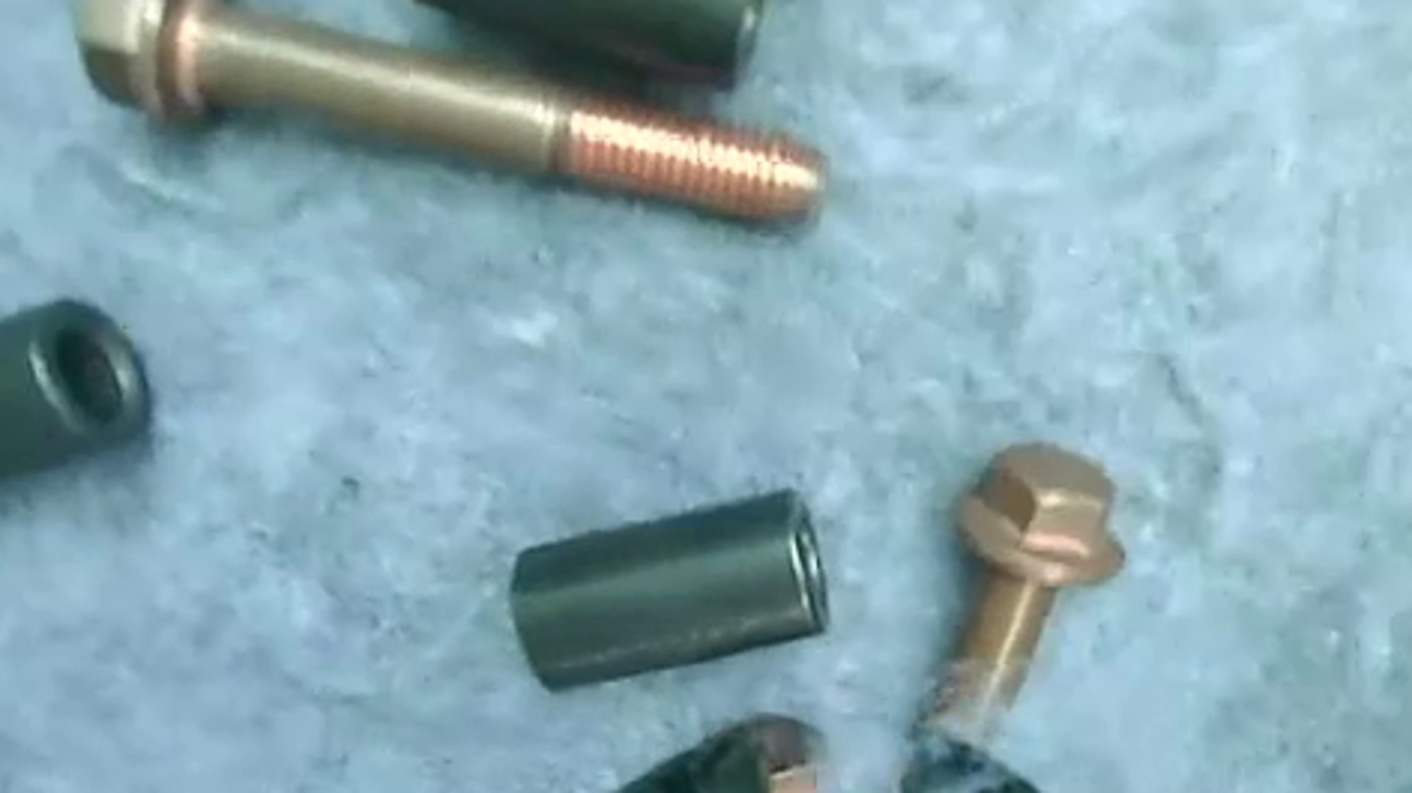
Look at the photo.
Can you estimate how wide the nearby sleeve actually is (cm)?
1.7
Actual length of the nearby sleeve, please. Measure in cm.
3.6
